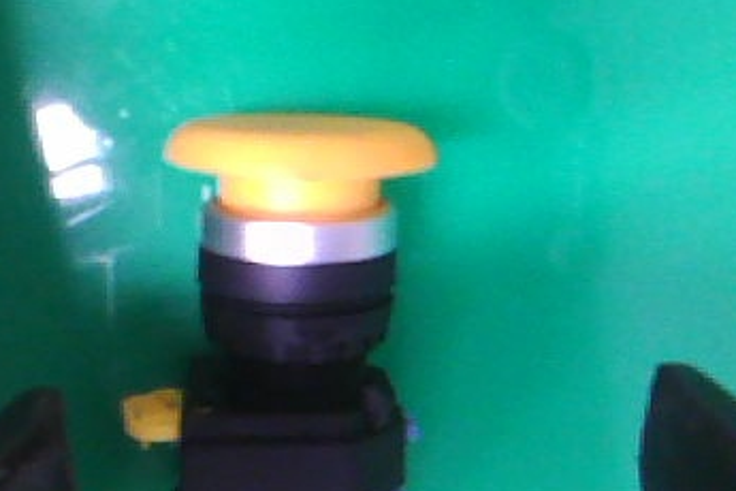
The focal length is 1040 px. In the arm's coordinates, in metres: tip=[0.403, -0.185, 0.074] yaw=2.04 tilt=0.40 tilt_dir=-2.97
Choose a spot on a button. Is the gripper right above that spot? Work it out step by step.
Button: pixel (297, 410)
Where the gripper would land: (357, 432)
Gap right in the image ~ -0.008 m
Gap up in the image ~ 0.003 m
Image right, in the arm's axes = (cos(yaw), sin(yaw)) = (cos(2.04), sin(2.04)) = (-0.452, 0.892)
Image up, in the arm's axes = (-sin(yaw), cos(yaw)) = (-0.892, -0.452)
Move = gap right * image right + gap up * image up = -0.008 * (-0.452, 0.892) + 0.003 * (-0.892, -0.452) = (0.001, -0.008) m
New position = tip + move = (0.403, -0.185) + (0.001, -0.008) = (0.404, -0.193) m
Length of the move = sqrt(0.001**2 + (-0.008)**2) = 0.008 m
Lined up (within 0.02 m)? 0.008 < 0.02, so yes
